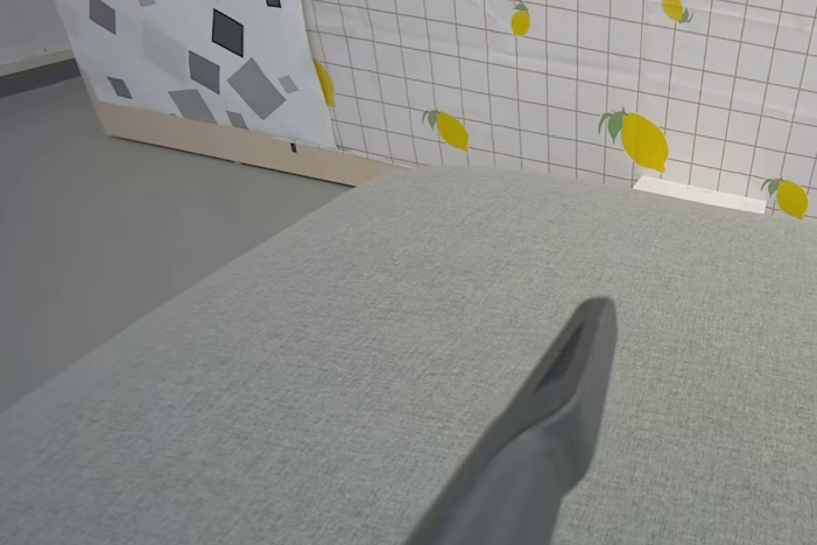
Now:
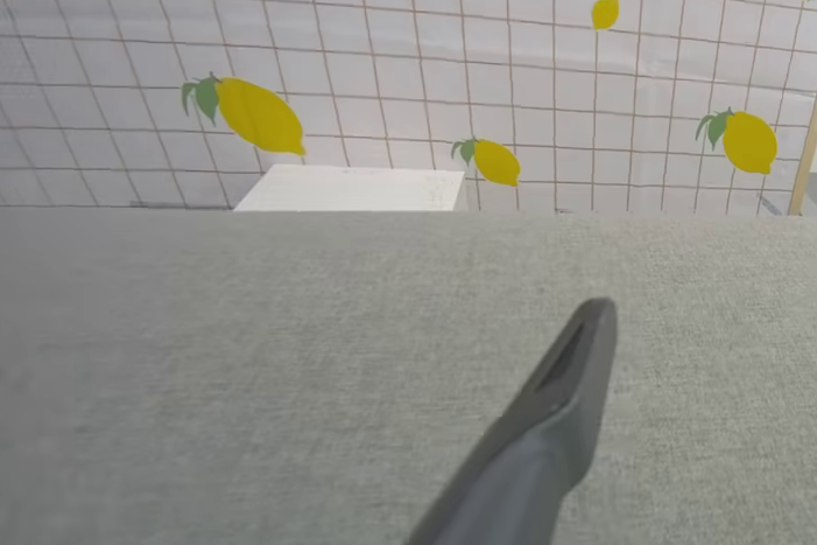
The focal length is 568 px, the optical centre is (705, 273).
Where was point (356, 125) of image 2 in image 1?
[703, 157]
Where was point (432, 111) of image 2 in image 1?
[758, 154]
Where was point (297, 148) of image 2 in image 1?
[660, 167]
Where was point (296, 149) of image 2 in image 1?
[659, 168]
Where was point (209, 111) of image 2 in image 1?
[613, 133]
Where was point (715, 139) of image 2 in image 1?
out of view
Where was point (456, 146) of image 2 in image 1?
[766, 182]
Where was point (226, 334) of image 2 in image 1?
[799, 266]
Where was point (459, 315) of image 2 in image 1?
out of view
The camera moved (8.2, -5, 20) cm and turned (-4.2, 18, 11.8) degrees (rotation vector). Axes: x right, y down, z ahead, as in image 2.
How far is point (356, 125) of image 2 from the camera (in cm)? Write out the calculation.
Same point in image 1: (703, 157)
Lens distortion: small
Corrected for the turn = (703, 157) rotated by (4.2, -18, -11.8) degrees = (487, 127)
Parallax in x = 487 - 356 = 131 px
Pixels from centre = 487 - 705 = -218 px
Depth = (focal length * move right - pixels from centre * move ahead) / parallax = (568 * 8.2 - (-218) * 20) / 131 = (4657.6 - (-4360)) / 131 = 9017.6 / 131 = 68.8 cm
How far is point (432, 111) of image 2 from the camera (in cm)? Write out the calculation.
Same point in image 1: (758, 154)
Lens distortion: small
Corrected for the turn = (758, 154) rotated by (4.2, -18, -11.8) degrees = (546, 116)
Parallax in x = 546 - 432 = 114 px
Pixels from centre = 546 - 705 = -159 px
Depth = (focal length * move right - pixels from centre * move ahead) / parallax = (568 * 8.2 - (-159) * 20) / 114 = (4657.6 - (-3180)) / 114 = 7837.6 / 114 = 68.8 cm
